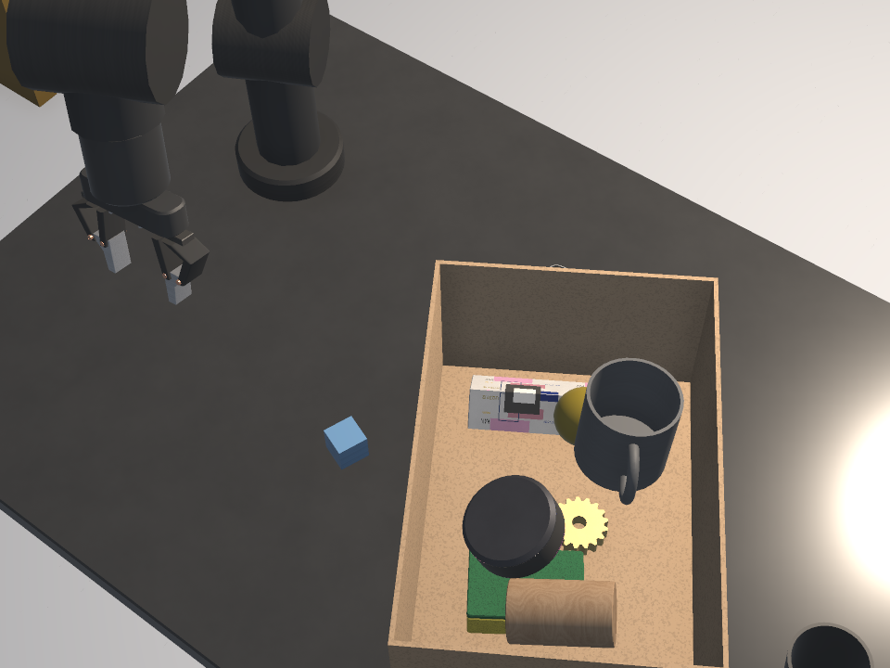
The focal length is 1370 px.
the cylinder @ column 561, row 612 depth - 1.14 metres.
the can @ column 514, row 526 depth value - 1.17 metres.
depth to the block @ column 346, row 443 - 1.32 metres.
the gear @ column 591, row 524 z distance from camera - 1.28 metres.
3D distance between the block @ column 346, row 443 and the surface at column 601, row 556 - 0.27 metres.
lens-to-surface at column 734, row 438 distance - 1.36 metres.
